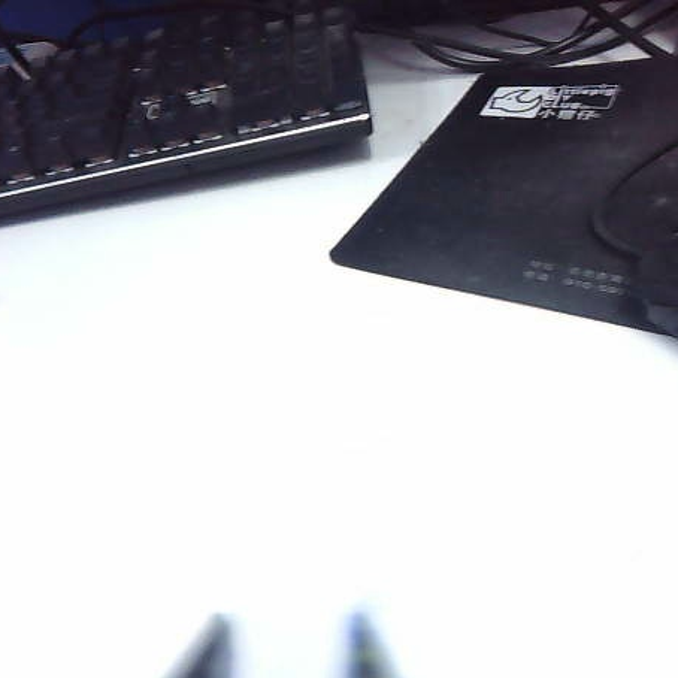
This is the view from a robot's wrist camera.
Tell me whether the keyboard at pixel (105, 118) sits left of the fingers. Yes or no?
Yes.
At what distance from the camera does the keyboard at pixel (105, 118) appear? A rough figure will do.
0.41 metres.
